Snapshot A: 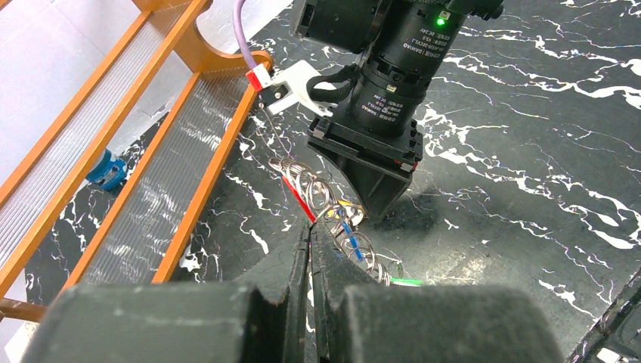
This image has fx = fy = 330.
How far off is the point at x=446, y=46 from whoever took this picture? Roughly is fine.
Around 9 inches.
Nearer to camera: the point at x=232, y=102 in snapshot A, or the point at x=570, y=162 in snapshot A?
The point at x=570, y=162 in snapshot A is closer to the camera.
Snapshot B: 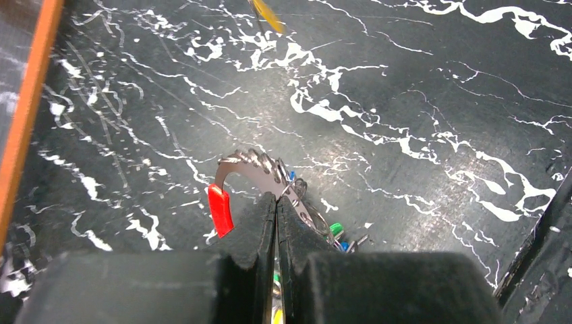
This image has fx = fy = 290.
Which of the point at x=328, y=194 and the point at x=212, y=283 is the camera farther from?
That would be the point at x=328, y=194.
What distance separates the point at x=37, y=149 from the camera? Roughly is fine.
Around 13 inches.
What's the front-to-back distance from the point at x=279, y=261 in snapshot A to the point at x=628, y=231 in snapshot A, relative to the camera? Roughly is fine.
Close to 7 inches.
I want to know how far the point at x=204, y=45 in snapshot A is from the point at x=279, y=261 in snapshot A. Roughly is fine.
I get 23 inches.
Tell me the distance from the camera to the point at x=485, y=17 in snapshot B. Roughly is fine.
Somewhere near 10 inches.
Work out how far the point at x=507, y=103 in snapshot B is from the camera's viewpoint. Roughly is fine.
The point at x=507, y=103 in snapshot B sits about 9 inches away.
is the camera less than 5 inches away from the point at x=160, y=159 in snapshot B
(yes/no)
No.
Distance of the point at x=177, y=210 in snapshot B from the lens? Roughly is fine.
11 inches.
